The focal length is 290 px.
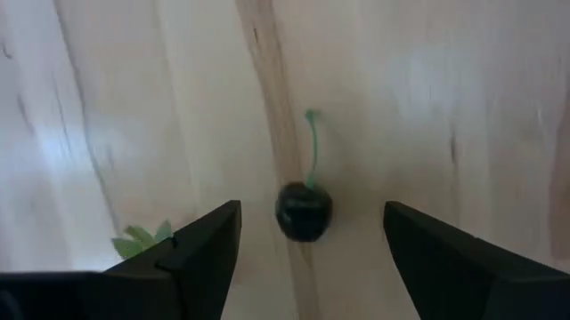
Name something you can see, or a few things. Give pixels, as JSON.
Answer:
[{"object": "green stem", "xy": [313, 155]}]

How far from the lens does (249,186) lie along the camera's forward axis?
13.5 cm

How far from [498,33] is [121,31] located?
6.34 inches

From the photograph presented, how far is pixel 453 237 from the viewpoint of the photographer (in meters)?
0.07

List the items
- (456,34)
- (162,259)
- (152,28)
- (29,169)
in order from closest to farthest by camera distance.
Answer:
(162,259) → (456,34) → (152,28) → (29,169)

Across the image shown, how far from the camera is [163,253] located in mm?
66

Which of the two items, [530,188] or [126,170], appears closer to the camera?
[530,188]

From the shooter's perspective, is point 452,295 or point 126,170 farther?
point 126,170

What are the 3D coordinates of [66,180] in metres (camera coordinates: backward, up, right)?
(-0.162, -0.010, -0.125)

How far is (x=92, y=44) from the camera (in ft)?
0.47

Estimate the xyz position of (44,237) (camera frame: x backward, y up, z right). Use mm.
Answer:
(-173, -46, -147)

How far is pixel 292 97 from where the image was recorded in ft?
0.41

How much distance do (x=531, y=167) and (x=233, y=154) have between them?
120 mm

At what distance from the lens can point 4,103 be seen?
0.16m

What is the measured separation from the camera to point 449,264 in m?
0.07

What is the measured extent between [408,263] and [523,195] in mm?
60

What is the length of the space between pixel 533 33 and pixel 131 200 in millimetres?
190

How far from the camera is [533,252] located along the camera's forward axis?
112 mm
